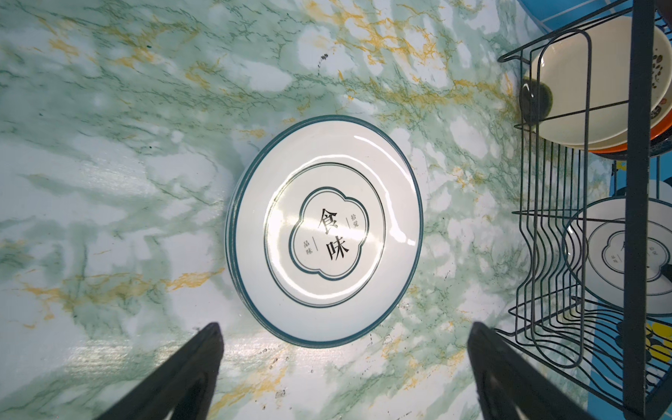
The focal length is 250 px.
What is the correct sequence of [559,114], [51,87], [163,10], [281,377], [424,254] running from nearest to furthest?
1. [51,87]
2. [163,10]
3. [281,377]
4. [424,254]
5. [559,114]

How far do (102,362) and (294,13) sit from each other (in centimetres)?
29.0

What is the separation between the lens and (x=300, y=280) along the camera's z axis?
20.9 centimetres

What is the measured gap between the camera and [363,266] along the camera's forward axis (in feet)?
0.783

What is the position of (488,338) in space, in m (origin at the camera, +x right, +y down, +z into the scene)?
(0.052, 0.040, 0.086)

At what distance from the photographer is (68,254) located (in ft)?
0.538

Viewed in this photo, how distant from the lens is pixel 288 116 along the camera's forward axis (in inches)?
8.76

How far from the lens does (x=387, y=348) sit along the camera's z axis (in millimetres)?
296

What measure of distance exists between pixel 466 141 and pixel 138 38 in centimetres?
36.4

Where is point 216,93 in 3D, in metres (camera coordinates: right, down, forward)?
(-0.094, -0.087, 0.195)

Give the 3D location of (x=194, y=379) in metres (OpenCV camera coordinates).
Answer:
(-0.045, 0.050, 0.085)

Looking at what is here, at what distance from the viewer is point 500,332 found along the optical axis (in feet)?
1.318

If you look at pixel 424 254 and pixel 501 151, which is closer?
pixel 424 254

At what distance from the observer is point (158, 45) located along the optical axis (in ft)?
0.576

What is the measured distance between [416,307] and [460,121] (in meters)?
0.235

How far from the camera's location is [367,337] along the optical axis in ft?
0.919

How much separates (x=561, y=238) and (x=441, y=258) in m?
0.350

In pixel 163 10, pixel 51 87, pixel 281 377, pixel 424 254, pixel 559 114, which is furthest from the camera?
pixel 559 114

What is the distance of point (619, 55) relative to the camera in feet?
1.027

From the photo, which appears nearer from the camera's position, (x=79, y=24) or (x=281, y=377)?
(x=79, y=24)

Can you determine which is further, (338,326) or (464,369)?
(464,369)

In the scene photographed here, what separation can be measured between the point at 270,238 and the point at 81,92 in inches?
5.86

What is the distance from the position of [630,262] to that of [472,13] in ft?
1.098
